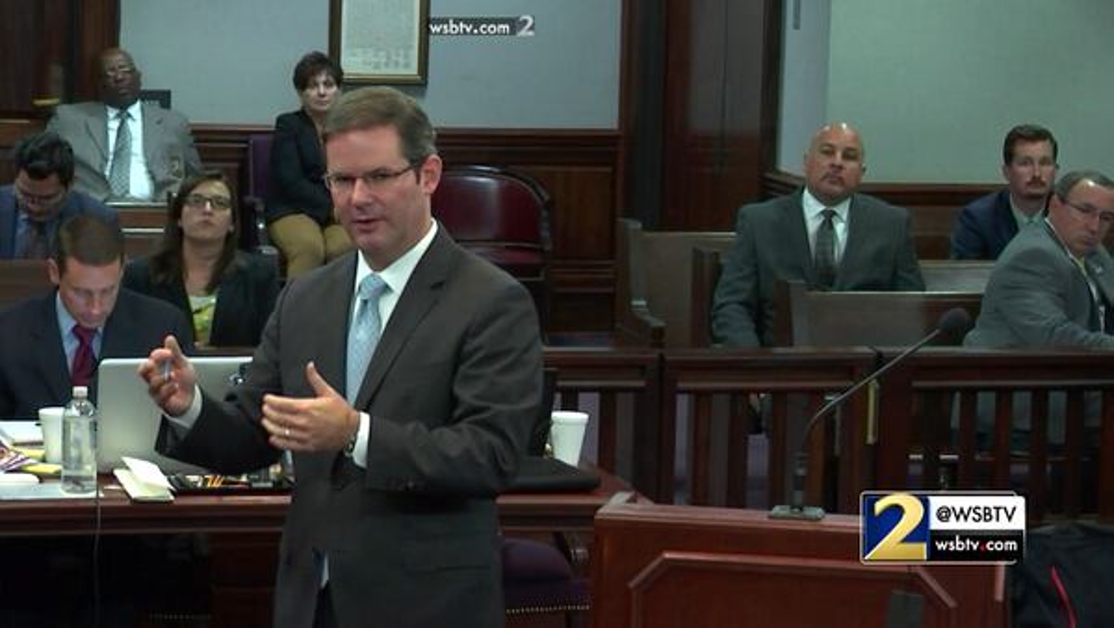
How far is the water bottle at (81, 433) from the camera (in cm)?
763.5
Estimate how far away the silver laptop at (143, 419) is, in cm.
774.7
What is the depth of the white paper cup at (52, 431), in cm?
795.5
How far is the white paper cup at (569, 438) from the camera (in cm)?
819.9
